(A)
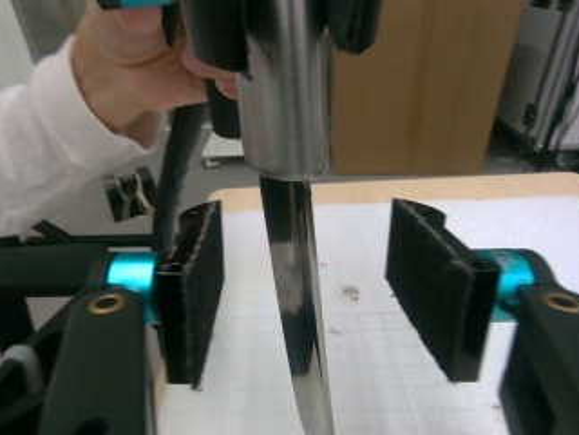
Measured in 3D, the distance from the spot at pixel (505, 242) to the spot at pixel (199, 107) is 42 cm.
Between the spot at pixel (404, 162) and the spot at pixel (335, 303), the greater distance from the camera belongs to the spot at pixel (404, 162).
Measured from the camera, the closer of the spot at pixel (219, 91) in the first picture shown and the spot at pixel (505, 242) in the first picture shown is the spot at pixel (219, 91) in the first picture shown.
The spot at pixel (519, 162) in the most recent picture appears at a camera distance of 211 cm.
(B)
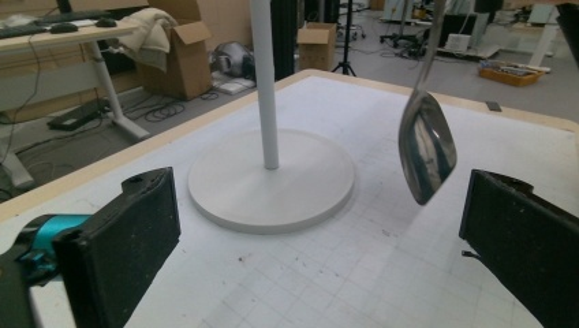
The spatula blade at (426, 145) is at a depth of 24 cm.
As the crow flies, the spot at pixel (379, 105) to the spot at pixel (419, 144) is 34 cm.
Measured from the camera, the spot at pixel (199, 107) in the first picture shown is 20 cm away.
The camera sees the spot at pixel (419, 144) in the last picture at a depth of 24 cm.
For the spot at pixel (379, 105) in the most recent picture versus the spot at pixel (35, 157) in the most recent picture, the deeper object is the spot at pixel (35, 157) in the most recent picture.
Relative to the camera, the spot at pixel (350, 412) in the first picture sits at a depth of 30 cm.
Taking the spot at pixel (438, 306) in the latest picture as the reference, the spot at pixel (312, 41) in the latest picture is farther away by 237 cm.
